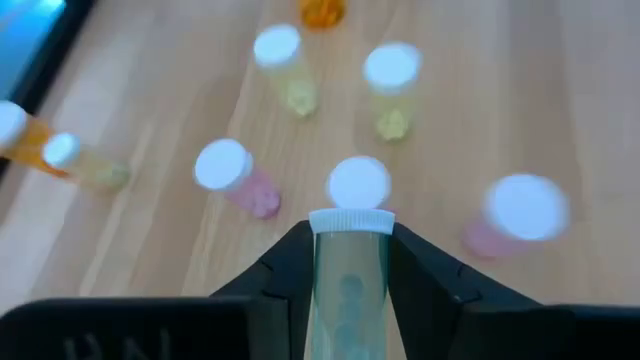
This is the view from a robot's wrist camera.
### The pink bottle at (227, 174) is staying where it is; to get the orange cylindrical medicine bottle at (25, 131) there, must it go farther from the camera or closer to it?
Closer.

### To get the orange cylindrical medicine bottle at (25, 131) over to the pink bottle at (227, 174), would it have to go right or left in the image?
Right.

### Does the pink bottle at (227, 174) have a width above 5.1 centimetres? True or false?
False.

